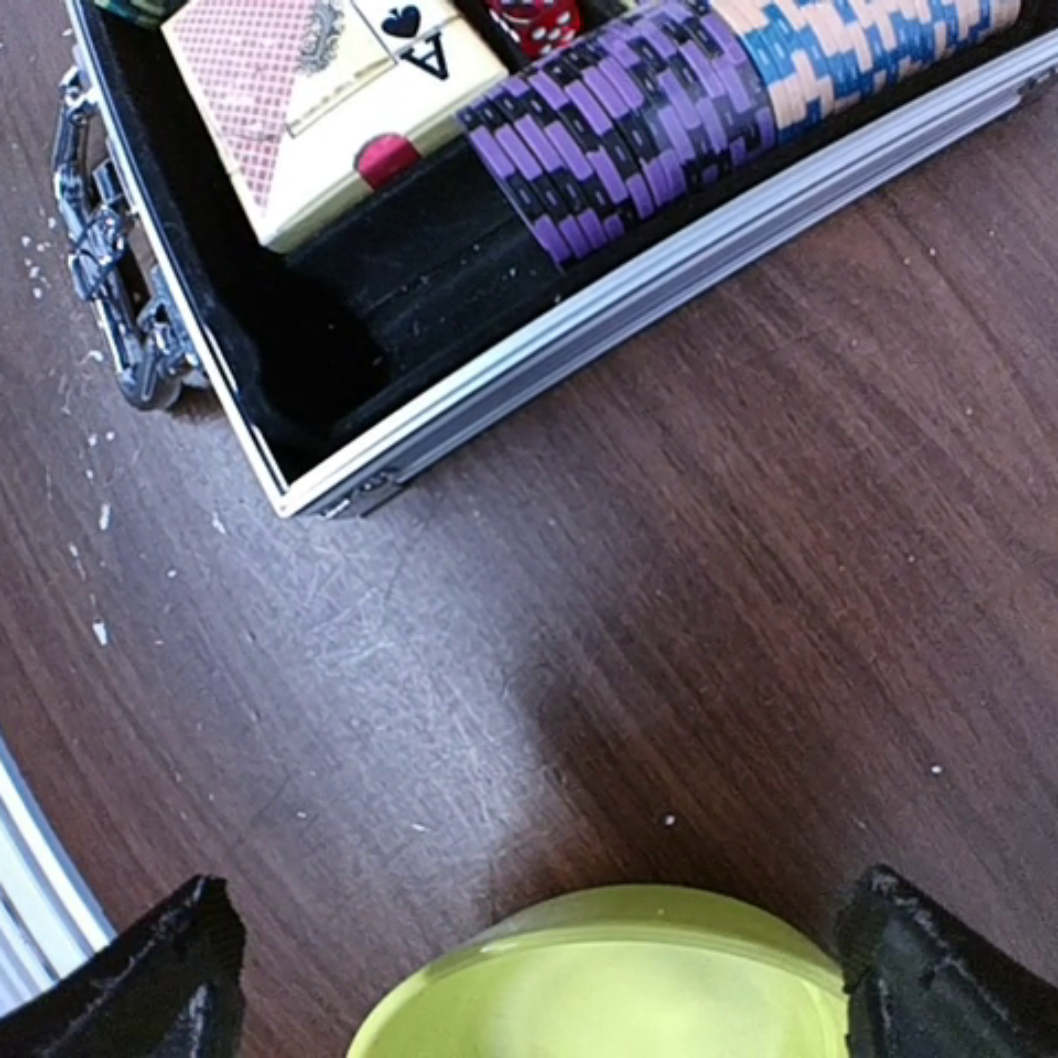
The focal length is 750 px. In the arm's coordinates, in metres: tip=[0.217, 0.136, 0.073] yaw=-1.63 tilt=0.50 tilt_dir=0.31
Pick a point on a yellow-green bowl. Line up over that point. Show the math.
Yellow-green bowl: at (629, 970)
Going straight down, the gripper lands at: (598, 788)
Offset right in the image ≈ 0.008 m
Offset up in the image ≈ -0.046 m
Image right, in the arm's axes = (cos(yaw), sin(yaw)) = (cos(-1.63), sin(-1.63)) = (-0.059, -0.998)
Image up, in the arm's axes = (-sin(yaw), cos(yaw)) = (0.998, -0.059)
Move = offset right × image right + offset up × image up = 0.008 × (-0.059, -0.998) + (-0.046) × (0.998, -0.059) = (-0.046, -0.005) m
Target = tip + move = (0.217, 0.136) + (-0.046, -0.005) = (0.171, 0.131) m
Length of the move = √((-0.046)² + (-0.005)²) = 0.046 m
Lined up already (within 0.02 m)? 0.046 ≥ 0.02, so no
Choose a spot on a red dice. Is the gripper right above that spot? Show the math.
Red dice: at (545, 31)
Going straight down, the gripper lands at: (598, 788)
Offset right in the image ≈ -0.004 m
Offset up in the image ≈ 0.168 m
Image right, in the arm's axes = (cos(yaw), sin(yaw)) = (cos(-1.63), sin(-1.63)) = (-0.059, -0.998)
Image up, in the arm's axes = (-sin(yaw), cos(yaw)) = (0.998, -0.059)
Move = offset right × image right + offset up × image up = -0.004 × (-0.059, -0.998) + 0.168 × (0.998, -0.059) = (0.168, -0.006) m
Target = tip + move = (0.217, 0.136) + (0.168, -0.006) = (0.385, 0.130) m
Length of the move = √(0.168² + (-0.006)²) = 0.168 m
Lined up (within 0.02 m)? 0.168 ≥ 0.02, so no
